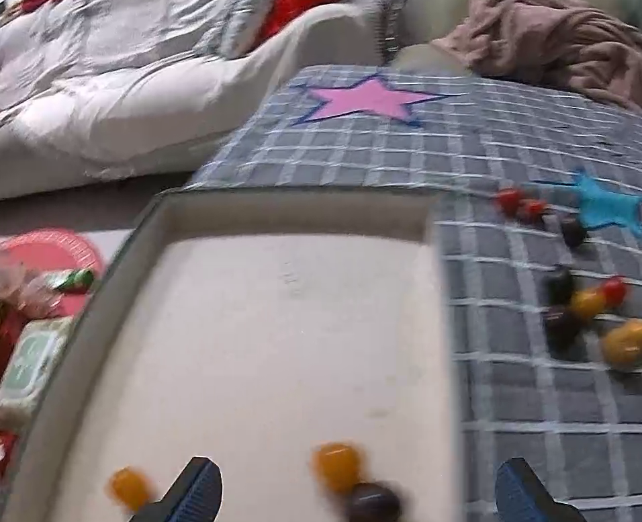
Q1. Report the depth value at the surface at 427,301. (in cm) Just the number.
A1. 24.4

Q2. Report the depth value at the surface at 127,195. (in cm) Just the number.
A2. 144.8

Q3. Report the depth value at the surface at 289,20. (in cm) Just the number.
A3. 104.7

